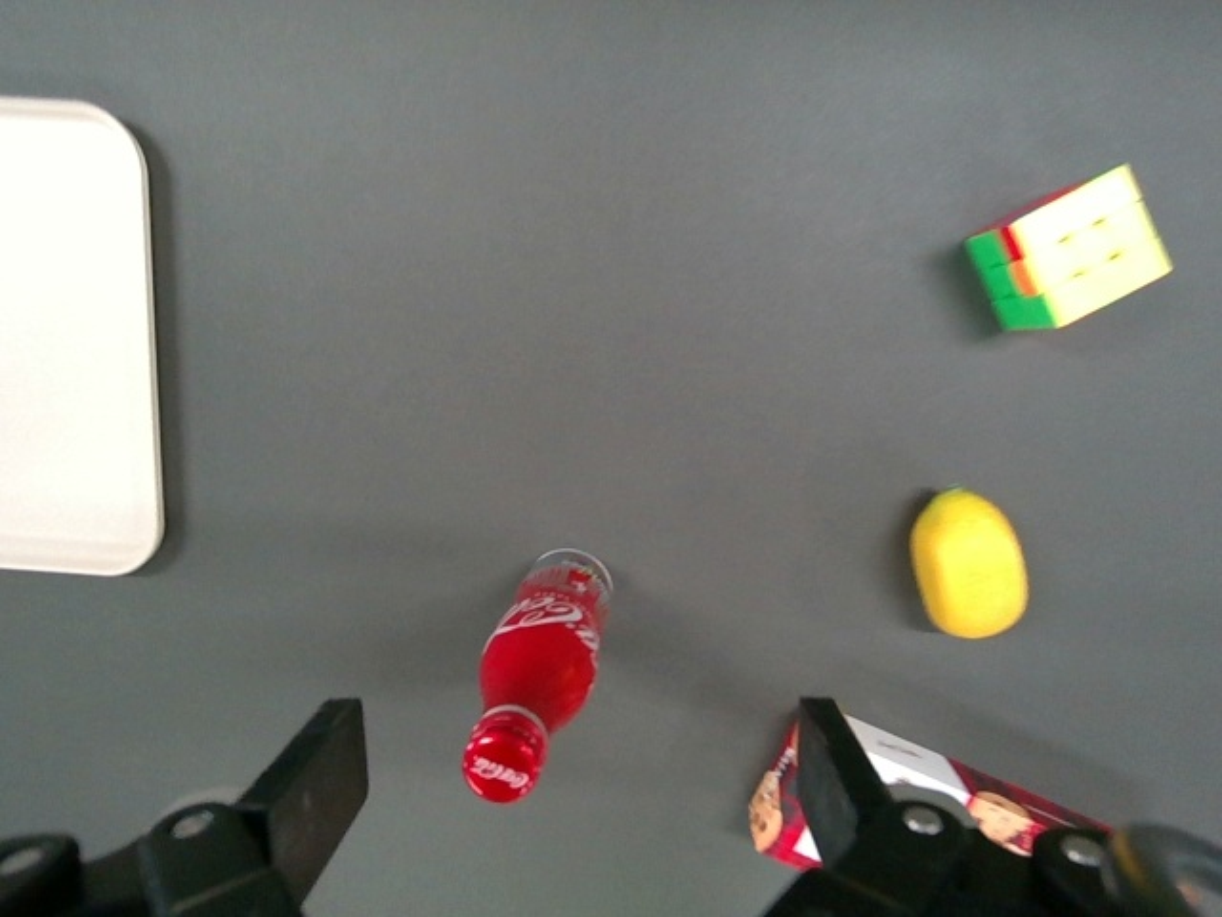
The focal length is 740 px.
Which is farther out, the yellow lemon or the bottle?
yellow lemon
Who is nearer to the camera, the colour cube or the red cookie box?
colour cube
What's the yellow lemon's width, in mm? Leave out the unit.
57
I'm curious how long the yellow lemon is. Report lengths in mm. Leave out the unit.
80
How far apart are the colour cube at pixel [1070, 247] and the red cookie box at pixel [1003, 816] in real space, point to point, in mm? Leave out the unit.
311
